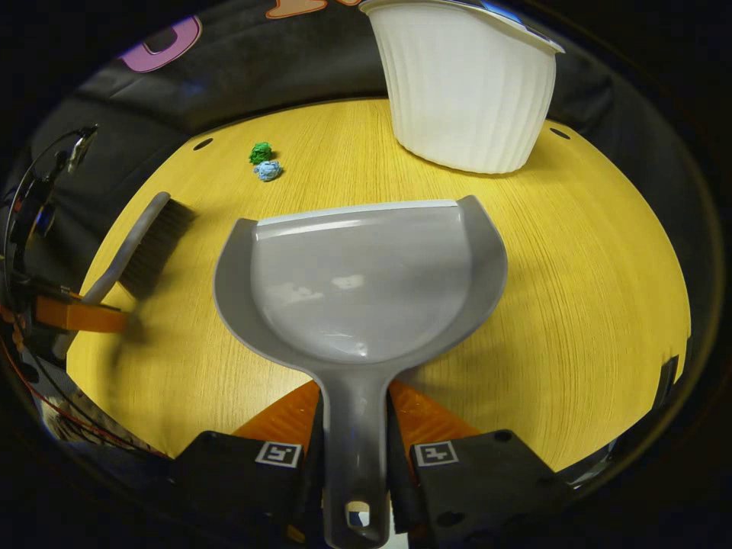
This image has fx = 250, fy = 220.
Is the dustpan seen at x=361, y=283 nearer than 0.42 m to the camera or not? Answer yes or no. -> yes
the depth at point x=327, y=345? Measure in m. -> about 0.157 m
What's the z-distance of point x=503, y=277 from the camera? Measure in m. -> about 0.136 m
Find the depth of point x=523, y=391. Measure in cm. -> about 11.9 cm
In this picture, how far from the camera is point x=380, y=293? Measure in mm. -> about 173 mm
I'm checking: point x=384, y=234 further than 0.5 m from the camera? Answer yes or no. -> no
